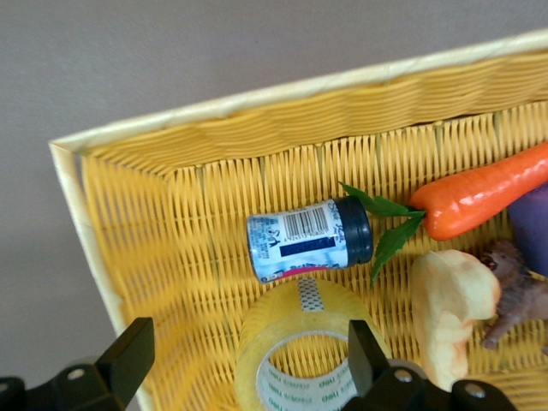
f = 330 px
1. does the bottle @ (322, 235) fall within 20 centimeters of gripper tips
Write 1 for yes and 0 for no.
1
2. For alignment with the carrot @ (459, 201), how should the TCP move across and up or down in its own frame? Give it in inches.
right by 5.2 and up by 2.2
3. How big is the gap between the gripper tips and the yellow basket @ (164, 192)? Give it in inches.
5.1
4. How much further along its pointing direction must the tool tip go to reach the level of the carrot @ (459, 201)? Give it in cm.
5.7
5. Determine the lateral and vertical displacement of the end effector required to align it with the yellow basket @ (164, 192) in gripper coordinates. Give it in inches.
left by 2.8 and up by 2.4
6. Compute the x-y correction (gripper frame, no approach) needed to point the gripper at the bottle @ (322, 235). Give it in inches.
right by 1.6 and up by 1.4
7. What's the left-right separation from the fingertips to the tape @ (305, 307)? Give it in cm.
right by 3.1
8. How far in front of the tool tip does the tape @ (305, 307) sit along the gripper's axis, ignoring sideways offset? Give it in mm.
56
